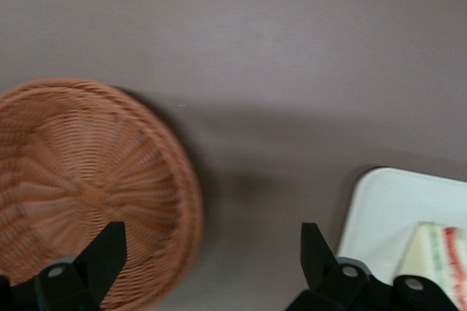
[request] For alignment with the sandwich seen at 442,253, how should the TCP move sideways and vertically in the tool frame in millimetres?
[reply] It needs 245 mm to the right and 114 mm down.
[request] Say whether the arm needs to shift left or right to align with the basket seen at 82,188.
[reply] For the basket seen at 82,188, it's left.
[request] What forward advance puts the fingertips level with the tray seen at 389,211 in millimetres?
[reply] 182 mm more.
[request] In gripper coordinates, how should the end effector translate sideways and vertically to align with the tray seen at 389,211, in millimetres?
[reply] The alignment correction needed for the tray seen at 389,211 in the gripper's own frame is 196 mm to the right and 76 mm down.
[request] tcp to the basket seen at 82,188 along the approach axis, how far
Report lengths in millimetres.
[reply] 209 mm.
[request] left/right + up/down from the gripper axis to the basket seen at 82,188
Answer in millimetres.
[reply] The sideways and vertical offset from the gripper's axis to the basket seen at 82,188 is 185 mm to the left and 56 mm down.
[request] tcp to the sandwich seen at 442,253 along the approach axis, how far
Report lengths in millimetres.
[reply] Approx. 153 mm.
